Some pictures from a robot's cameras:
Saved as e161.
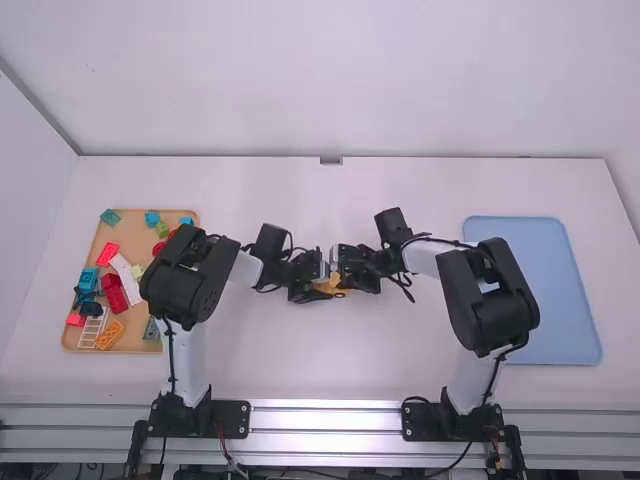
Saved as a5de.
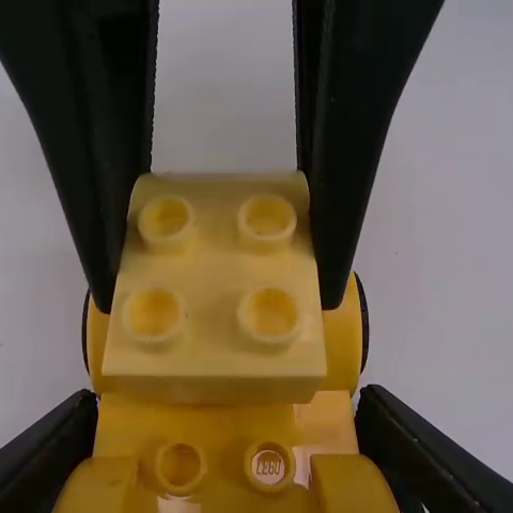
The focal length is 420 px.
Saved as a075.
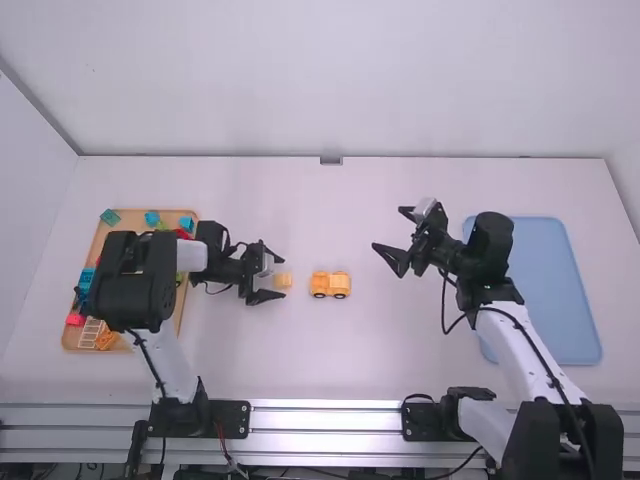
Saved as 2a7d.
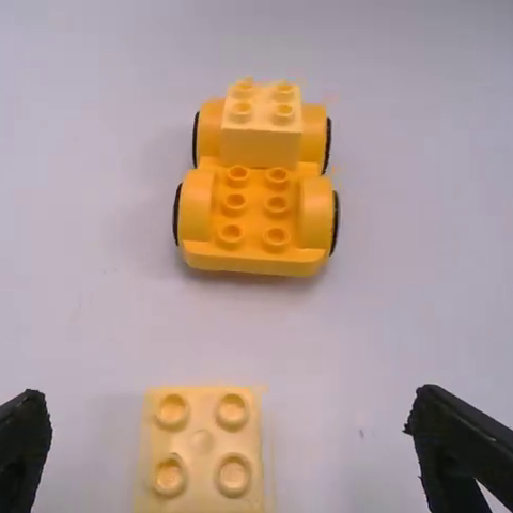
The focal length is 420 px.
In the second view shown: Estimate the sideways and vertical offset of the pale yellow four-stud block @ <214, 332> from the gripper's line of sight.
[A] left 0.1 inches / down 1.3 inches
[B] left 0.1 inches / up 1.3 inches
B

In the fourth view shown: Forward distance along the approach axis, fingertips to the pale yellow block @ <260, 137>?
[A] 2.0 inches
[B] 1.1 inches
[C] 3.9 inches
C

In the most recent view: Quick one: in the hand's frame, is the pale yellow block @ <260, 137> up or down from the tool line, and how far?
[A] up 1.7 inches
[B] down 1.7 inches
A

